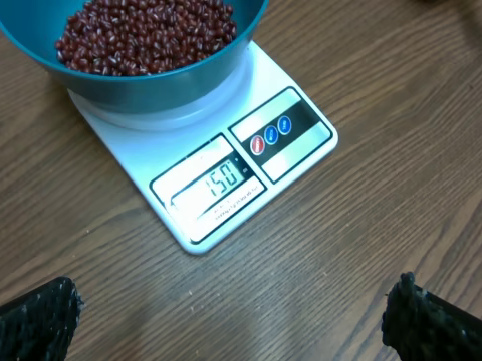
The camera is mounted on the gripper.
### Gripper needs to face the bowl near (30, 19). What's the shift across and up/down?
5.3 inches to the left and 2.9 inches up

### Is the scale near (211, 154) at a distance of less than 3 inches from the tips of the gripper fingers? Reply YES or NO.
NO

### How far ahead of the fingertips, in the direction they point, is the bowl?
6.4 inches

